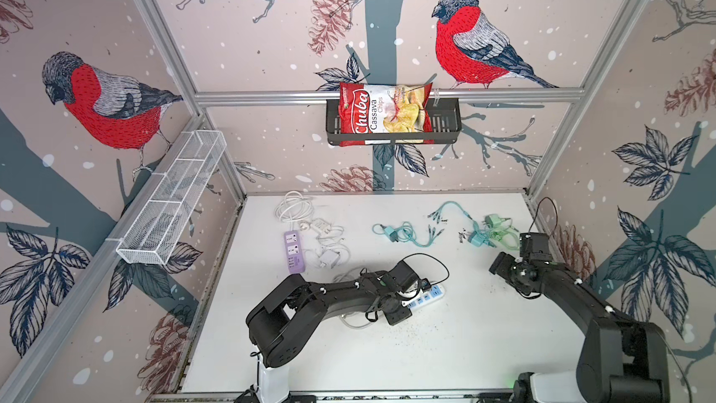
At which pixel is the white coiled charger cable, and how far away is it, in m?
(298, 208), 1.187 m
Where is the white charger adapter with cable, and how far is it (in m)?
(333, 252), 1.034 m
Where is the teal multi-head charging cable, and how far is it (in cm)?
(436, 215), 116.3 cm
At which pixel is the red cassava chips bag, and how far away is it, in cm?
(363, 108), 90.7 cm
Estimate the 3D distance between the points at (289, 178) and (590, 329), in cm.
107.5
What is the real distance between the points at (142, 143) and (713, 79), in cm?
126.8
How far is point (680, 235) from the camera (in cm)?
66.9
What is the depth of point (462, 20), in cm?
84.5
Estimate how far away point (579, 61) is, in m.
0.912
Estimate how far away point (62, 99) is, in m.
0.578
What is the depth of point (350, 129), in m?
0.916
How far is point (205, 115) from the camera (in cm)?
99.8
